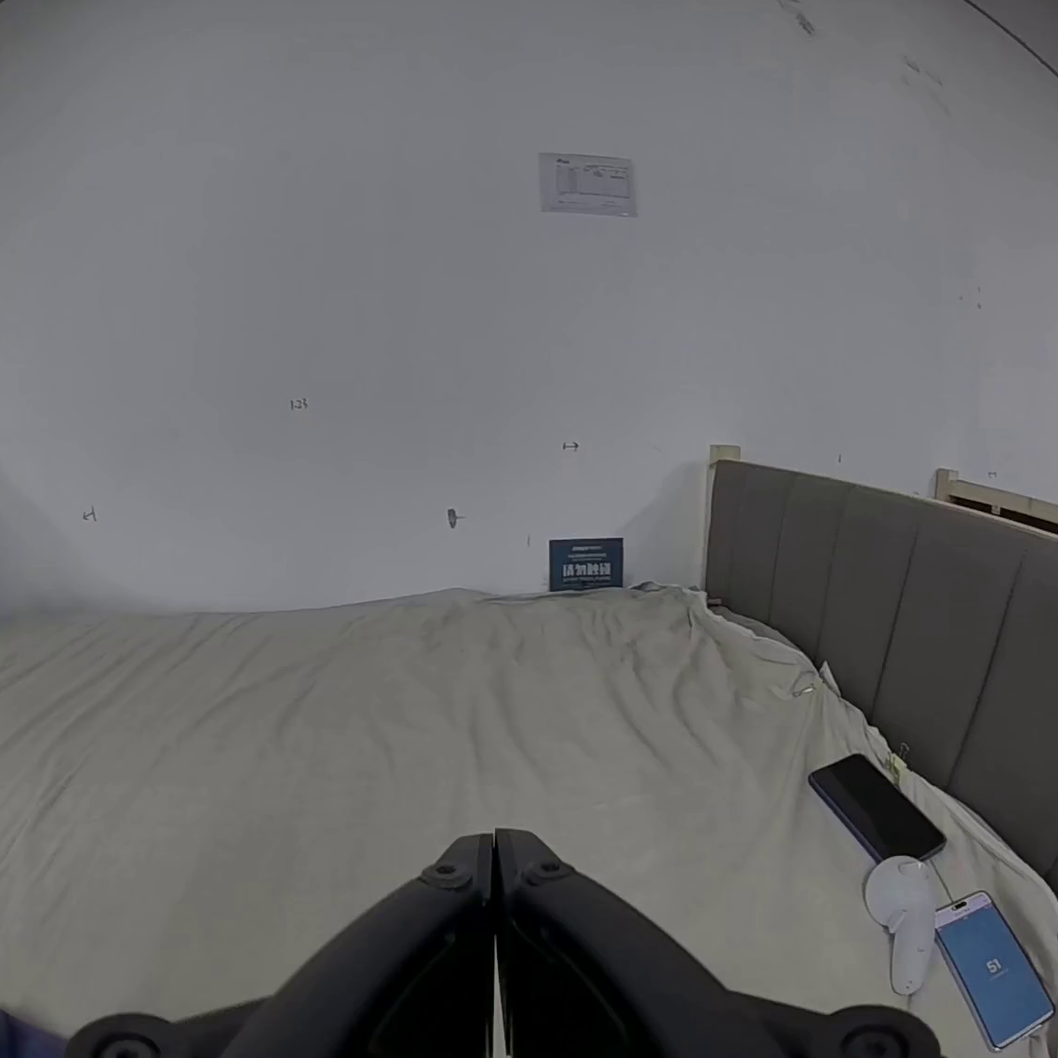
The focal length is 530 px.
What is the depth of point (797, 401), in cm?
113.7
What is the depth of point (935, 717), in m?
0.449
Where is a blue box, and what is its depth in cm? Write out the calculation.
Pixel: (586, 564)
Endpoints: (549, 565), (623, 562)
Size in the image = √((623 - 549)² + (565 - 562)²) = 74 px
Real size ≈ 17.9 cm
Distance from the camera = focal length · real size / size in the image = 530 · 17.9 / 74 = 128.2 cm
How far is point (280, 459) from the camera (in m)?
1.117
